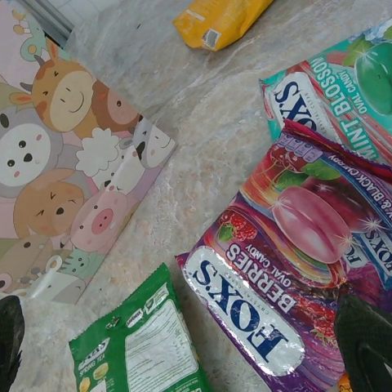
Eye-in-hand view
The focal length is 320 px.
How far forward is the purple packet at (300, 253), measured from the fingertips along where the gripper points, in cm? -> 8 cm.
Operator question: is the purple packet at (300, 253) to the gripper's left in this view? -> No.
